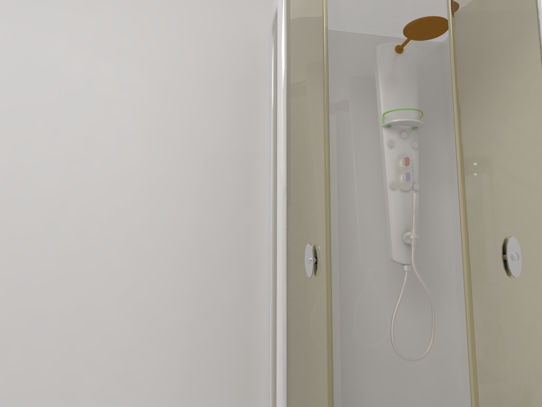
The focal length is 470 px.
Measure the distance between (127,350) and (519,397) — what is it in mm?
1367

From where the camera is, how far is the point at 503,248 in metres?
1.24

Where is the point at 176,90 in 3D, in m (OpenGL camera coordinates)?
(-0.41, 0.49, -2.05)

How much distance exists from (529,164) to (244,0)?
1480 mm

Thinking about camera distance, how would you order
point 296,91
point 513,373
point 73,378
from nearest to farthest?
point 513,373 < point 296,91 < point 73,378

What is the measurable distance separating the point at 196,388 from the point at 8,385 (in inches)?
27.3

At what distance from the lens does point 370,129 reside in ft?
7.15

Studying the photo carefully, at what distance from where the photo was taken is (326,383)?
4.61 feet

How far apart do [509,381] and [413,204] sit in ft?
2.66

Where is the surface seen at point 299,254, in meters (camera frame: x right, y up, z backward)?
(0.09, -0.17, -1.57)

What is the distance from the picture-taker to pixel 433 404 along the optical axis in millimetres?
2031

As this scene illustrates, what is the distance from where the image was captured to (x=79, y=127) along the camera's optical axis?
194 centimetres

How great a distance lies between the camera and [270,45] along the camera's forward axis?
2.17 metres

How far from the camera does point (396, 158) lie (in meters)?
1.97

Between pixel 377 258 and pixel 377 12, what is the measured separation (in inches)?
42.7

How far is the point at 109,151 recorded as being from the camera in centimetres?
195

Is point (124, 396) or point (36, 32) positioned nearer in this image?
point (124, 396)

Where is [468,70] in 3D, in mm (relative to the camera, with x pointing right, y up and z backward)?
(558, 376, -1325)

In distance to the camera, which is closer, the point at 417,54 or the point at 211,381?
the point at 211,381

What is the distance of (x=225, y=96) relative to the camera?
6.85ft

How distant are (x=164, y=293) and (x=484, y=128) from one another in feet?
4.33

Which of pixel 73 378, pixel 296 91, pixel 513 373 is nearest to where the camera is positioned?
pixel 513 373

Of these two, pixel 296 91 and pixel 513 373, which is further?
pixel 296 91
